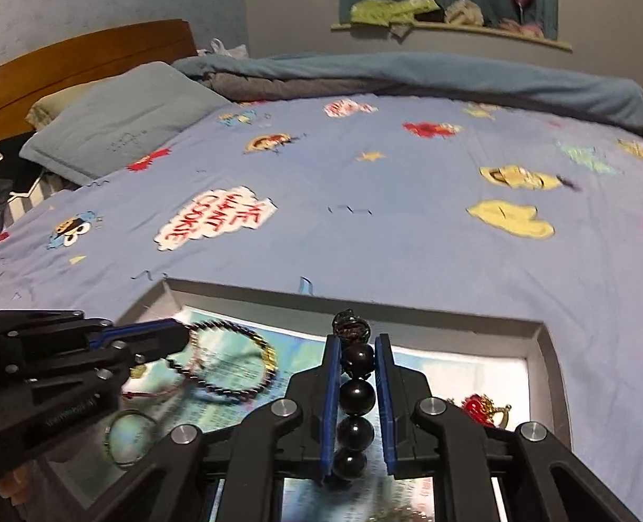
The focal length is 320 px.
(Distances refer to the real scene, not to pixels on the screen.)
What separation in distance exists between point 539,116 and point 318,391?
0.976 meters

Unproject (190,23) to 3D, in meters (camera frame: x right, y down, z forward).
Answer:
(-0.814, -1.383, 1.410)

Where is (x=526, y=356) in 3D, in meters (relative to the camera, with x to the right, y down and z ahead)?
(0.124, 0.059, 0.164)

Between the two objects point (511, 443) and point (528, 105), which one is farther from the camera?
point (528, 105)

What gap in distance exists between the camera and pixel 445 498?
44 mm

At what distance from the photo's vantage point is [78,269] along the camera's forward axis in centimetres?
35.3

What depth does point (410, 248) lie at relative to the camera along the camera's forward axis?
0.290 m

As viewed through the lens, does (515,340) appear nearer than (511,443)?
No

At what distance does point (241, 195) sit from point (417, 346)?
0.338 metres

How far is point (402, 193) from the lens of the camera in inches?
15.11

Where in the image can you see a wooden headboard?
(59, 60)

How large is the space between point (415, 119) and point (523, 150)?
0.287 meters

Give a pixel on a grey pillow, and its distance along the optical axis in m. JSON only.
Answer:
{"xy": [117, 128], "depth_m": 0.725}

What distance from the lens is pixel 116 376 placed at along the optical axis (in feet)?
0.378

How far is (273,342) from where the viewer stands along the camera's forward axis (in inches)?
8.78

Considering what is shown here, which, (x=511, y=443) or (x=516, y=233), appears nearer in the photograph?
(x=511, y=443)

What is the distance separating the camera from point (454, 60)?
859mm

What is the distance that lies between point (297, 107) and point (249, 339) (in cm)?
83.4

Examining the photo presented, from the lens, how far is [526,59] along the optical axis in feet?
4.801
